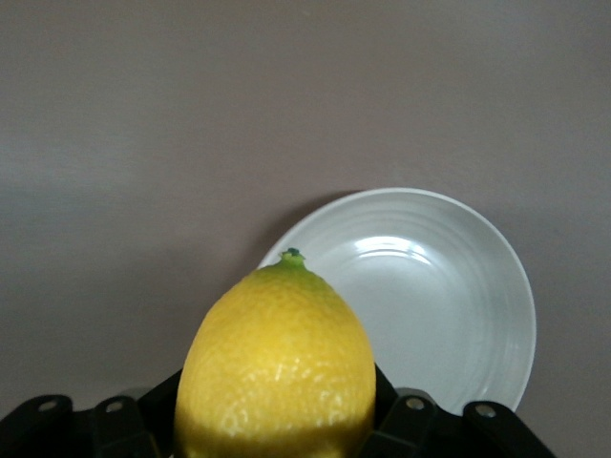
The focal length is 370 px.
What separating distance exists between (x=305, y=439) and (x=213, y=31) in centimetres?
22.3

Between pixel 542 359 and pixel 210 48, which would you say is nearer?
pixel 210 48

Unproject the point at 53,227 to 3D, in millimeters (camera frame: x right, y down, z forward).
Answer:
(-148, -3, 213)

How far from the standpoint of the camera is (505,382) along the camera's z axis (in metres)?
0.25

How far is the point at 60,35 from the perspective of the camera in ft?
0.68

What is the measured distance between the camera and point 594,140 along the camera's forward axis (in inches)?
10.76

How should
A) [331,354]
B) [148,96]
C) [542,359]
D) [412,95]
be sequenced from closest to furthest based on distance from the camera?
[331,354] → [148,96] → [412,95] → [542,359]

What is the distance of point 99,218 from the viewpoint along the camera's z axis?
21.7 centimetres

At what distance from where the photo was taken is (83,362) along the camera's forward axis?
22.1cm

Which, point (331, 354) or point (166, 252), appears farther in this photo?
point (166, 252)

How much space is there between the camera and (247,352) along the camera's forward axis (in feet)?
0.33

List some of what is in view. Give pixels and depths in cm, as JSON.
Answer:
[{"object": "lemon", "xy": [277, 362], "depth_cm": 9.7}, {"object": "bare plate", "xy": [431, 295], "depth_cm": 24.8}]

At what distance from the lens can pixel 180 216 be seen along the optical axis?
225mm

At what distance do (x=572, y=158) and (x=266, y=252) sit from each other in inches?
9.22

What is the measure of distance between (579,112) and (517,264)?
130 mm

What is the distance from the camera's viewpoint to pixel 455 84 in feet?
0.82

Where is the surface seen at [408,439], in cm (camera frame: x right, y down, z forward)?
(2.5, 5.2, 9.2)

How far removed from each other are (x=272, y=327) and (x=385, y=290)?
15.2 cm
